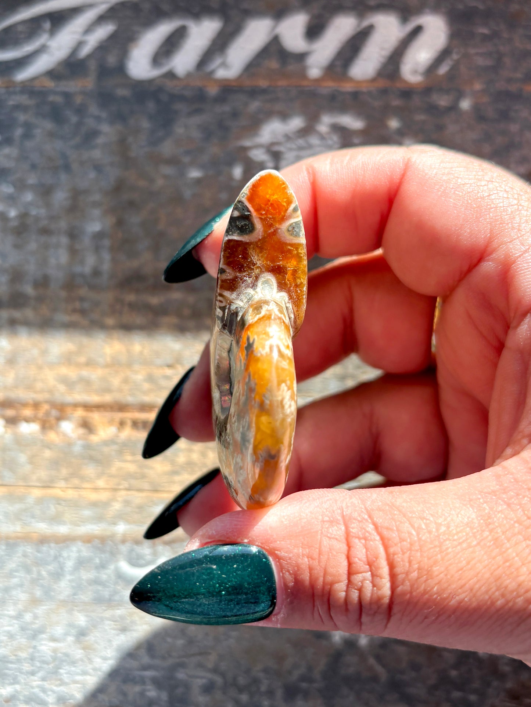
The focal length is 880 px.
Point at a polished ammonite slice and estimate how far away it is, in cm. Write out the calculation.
Position in the image: (258, 340)
Opposite edges: (250, 507), (267, 170)
Apparent span = sqrt((267 - 250)^2 + (507 - 170)^2) = 337 px
Physical span: about 5.2 cm
Distance = focal length * physical span / apparent span = 880 * 5.2 / 337 = 13.6 cm
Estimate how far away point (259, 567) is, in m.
0.134
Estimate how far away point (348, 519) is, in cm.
13.7
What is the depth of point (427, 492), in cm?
13.8
